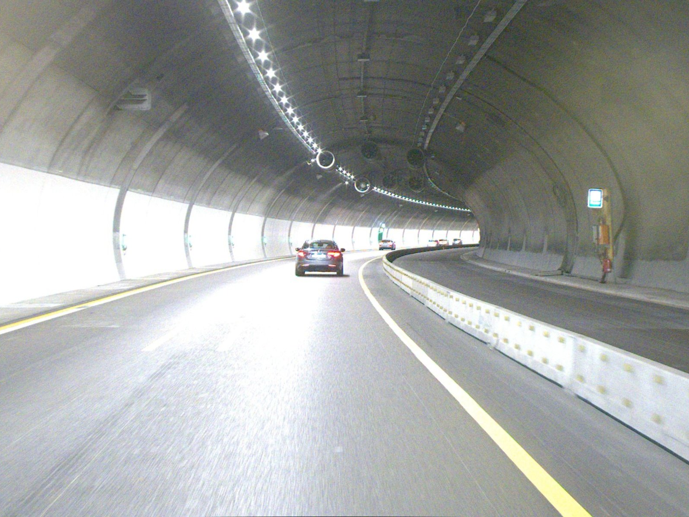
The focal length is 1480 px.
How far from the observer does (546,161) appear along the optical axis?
6438 centimetres

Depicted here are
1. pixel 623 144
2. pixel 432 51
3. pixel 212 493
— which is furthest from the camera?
pixel 432 51

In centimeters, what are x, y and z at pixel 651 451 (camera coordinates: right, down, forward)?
(219, 136, 1056)

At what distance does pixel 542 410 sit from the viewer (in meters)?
12.9

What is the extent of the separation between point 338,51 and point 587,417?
40.8m

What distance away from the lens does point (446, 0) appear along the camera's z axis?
4113 centimetres

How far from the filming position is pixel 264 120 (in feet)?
214

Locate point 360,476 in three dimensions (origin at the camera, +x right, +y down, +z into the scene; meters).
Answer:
(0.10, 1.37, 9.36)

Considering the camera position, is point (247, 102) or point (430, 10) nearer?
point (430, 10)

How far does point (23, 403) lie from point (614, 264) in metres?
40.9

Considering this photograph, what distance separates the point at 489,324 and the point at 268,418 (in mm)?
10145

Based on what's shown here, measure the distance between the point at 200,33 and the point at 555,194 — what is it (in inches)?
1319

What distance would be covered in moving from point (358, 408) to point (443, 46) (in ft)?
125

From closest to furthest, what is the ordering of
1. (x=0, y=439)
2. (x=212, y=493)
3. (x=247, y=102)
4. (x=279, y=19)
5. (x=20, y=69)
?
1. (x=212, y=493)
2. (x=0, y=439)
3. (x=20, y=69)
4. (x=279, y=19)
5. (x=247, y=102)

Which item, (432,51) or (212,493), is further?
(432,51)

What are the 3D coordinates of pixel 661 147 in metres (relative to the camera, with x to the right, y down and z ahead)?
(9.05, -3.15, 42.30)

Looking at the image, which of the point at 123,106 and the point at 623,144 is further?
the point at 623,144

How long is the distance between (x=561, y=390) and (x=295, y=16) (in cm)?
2878

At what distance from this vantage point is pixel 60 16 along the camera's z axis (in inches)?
1059

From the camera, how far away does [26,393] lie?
45.9 ft

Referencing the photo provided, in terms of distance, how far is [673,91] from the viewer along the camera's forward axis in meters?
37.0

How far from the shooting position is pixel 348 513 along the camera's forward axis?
26.8ft

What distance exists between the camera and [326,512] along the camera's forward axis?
8158 millimetres
